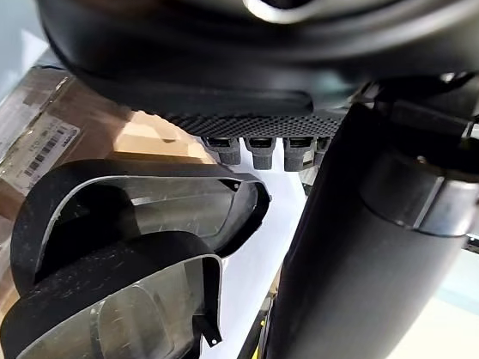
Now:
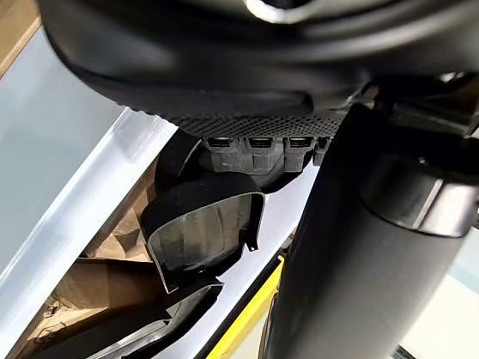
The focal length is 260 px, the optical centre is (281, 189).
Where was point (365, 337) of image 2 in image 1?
moved
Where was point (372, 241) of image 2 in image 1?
on the gripper
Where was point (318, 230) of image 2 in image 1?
on the gripper
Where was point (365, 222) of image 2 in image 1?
on the gripper
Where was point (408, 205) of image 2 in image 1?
on the gripper
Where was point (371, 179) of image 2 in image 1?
on the gripper
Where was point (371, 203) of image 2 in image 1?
on the gripper
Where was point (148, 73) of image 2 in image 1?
on the gripper
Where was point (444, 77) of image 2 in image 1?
on the gripper
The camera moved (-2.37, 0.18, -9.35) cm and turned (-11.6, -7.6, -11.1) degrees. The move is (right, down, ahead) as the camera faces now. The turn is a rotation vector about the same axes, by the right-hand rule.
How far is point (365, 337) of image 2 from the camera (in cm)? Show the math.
Same point in image 1: it moved, so can't triangulate
Estimated depth ≈ 6.6 cm
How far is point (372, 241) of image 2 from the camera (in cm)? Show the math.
Same point in image 1: it moves with the camera, so can't triangulate
Estimated depth ≈ 5.4 cm
